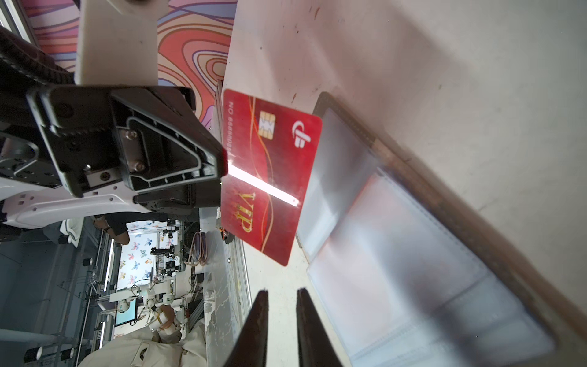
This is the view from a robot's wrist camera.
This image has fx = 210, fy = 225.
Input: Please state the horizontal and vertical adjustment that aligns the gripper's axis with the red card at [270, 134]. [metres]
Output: It's 0.005 meters left and 0.062 meters up.
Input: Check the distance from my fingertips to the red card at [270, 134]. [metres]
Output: That's about 0.073 meters.
